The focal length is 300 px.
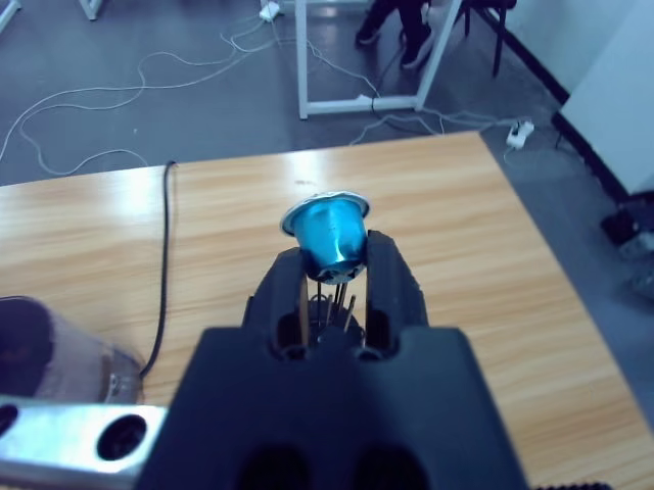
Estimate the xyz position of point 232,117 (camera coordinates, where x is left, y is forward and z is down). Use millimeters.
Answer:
(577, 1706, -797)

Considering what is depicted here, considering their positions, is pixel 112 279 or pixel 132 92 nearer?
pixel 112 279

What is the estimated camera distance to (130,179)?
1.677ft

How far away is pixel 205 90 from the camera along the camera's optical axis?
181.2cm

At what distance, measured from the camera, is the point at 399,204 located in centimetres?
52.4

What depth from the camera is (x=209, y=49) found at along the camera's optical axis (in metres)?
2.026

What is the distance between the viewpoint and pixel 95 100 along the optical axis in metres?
1.714

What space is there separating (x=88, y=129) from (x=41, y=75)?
0.725 m

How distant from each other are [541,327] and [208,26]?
277.3cm

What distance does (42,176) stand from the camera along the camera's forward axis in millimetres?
1423

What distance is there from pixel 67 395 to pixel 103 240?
0.288m

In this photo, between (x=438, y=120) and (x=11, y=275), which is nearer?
(x=11, y=275)

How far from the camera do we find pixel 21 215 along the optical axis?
1.524 feet

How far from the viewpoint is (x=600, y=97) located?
154.6cm

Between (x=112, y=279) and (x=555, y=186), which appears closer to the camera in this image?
(x=112, y=279)

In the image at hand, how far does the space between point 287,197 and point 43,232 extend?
37.5 centimetres

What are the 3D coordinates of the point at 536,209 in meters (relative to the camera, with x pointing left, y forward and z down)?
(-1.022, 1.531, -0.251)

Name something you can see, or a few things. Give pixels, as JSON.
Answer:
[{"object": "shiny blue coffee capsule", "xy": [330, 233]}]
